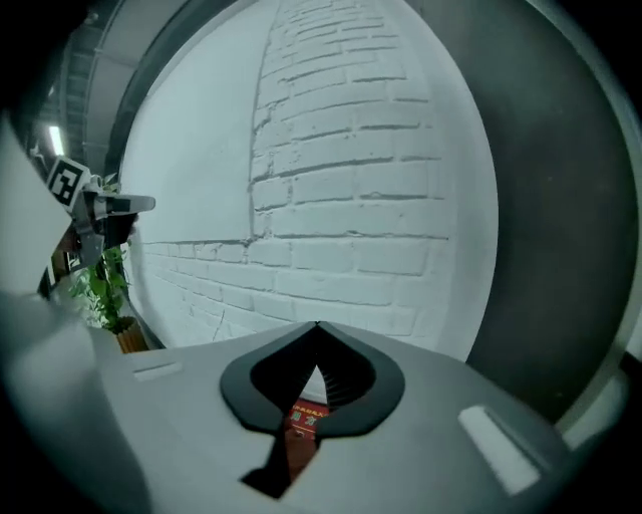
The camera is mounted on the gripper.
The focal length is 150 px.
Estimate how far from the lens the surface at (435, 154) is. 21.0 cm
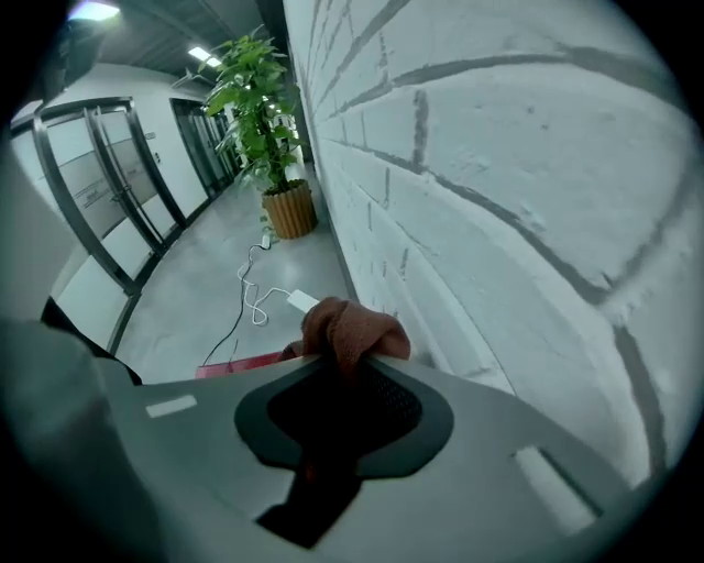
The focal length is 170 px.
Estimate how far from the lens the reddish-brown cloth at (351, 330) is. 10.0 cm
